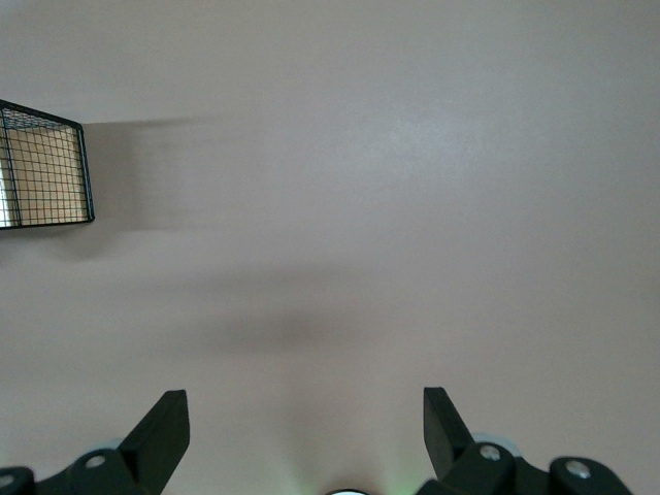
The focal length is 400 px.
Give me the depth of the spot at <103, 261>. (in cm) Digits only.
66.4
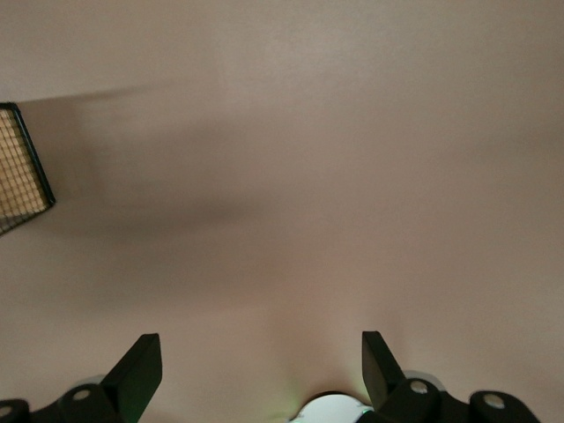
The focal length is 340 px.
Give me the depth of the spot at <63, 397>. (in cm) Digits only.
10.3
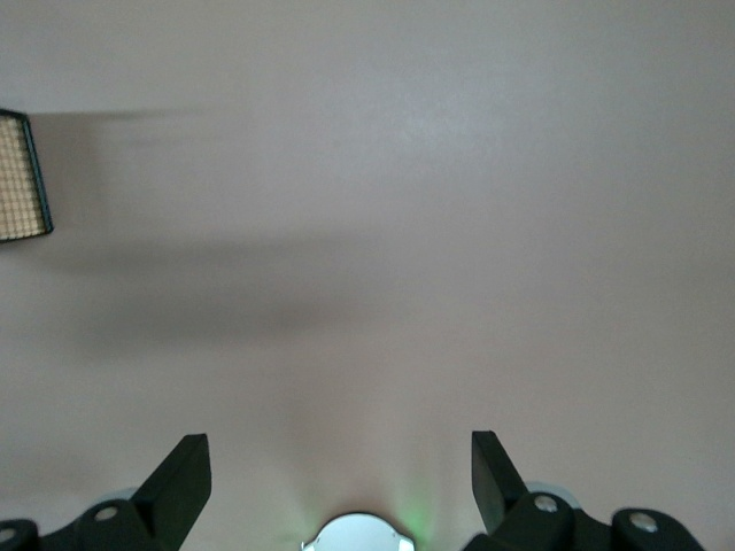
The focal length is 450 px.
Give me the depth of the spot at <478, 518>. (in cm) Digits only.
74.9
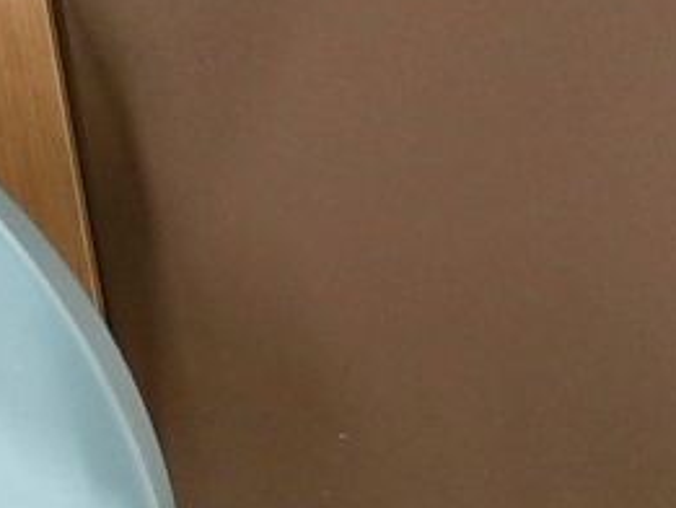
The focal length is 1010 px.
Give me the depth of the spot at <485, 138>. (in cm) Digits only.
38.6
